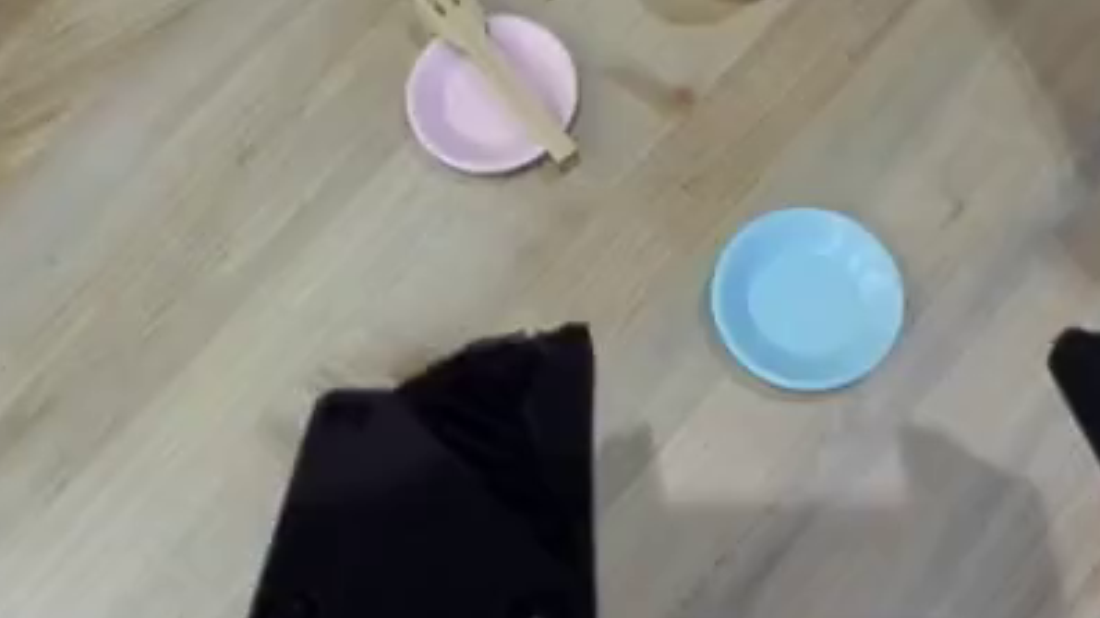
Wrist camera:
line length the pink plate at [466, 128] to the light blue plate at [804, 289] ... 7 inches
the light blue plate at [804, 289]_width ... 3 inches
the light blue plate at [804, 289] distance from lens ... 17 inches
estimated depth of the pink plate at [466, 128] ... 18 inches
